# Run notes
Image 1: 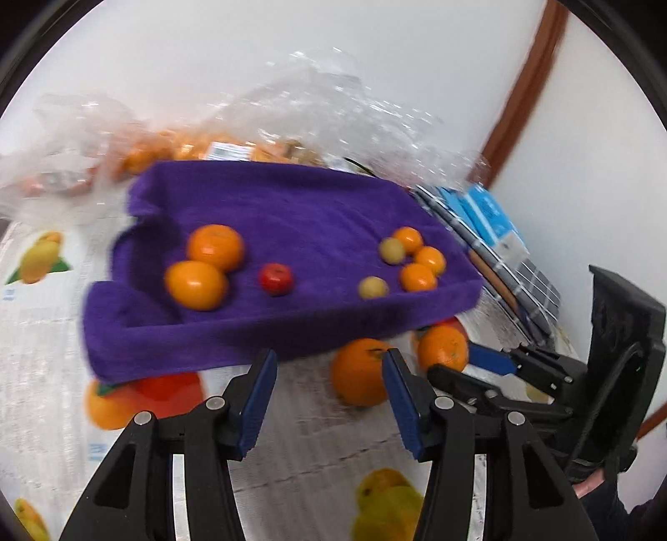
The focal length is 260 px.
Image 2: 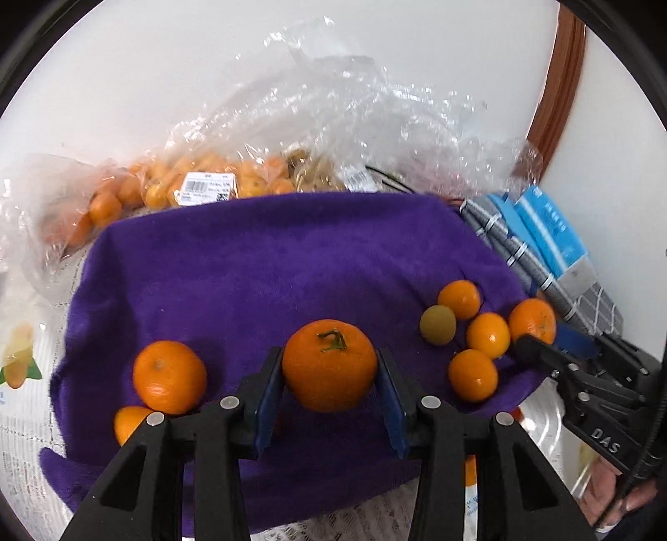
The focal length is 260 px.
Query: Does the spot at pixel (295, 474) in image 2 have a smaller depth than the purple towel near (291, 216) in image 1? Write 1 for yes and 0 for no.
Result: 1
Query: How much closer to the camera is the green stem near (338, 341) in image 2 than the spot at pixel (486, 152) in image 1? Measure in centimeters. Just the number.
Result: 44.4
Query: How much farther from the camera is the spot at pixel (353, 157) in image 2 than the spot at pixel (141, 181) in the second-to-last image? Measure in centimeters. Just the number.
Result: 8.4
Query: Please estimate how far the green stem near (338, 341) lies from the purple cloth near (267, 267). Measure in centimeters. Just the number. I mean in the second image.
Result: 11.0
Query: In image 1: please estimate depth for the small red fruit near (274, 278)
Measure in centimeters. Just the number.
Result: 17.6
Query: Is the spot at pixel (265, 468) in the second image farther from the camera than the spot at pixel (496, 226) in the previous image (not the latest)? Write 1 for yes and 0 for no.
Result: 0
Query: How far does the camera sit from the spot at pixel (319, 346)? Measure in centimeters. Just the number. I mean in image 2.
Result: 10.0
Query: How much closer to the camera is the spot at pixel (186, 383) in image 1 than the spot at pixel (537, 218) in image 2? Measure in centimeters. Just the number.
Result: 14.1
